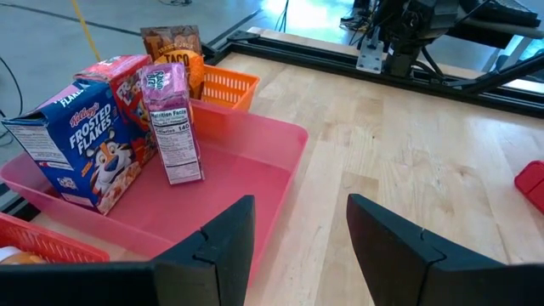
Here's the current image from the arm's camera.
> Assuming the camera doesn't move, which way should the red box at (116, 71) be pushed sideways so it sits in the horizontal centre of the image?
Right
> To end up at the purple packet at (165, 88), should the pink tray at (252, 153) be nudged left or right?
Left
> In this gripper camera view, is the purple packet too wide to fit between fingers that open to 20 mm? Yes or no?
Yes
